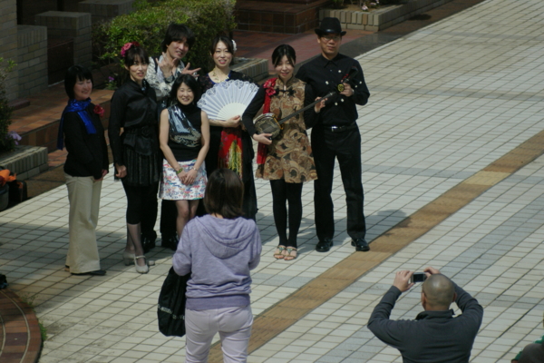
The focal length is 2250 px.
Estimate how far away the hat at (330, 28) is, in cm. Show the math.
Edge pixels: (315, 32), (346, 31)
Actual size ≈ 23.8 cm
Size in pixels = √((346 − 315)² + (32 − 31)²) = 31 px
Distance = focal length × actual size / size in pixels = 2250 × 23.8 / 31 = 1727.4 cm
